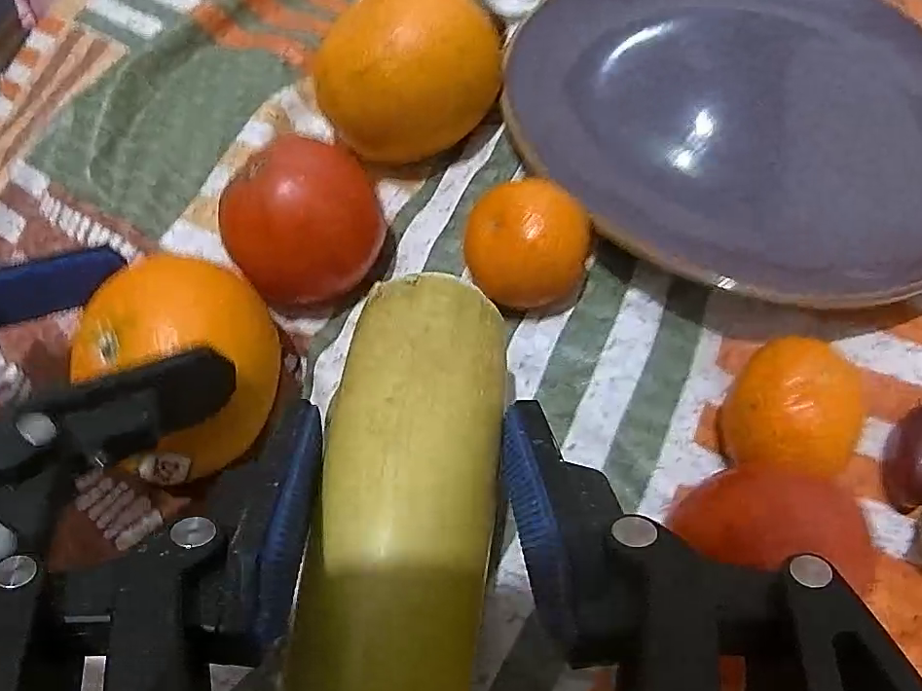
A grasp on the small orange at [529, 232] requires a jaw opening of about 3.3 centimetres.
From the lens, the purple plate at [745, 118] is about 18.2 centimetres away.
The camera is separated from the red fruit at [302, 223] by 16.0 centimetres.
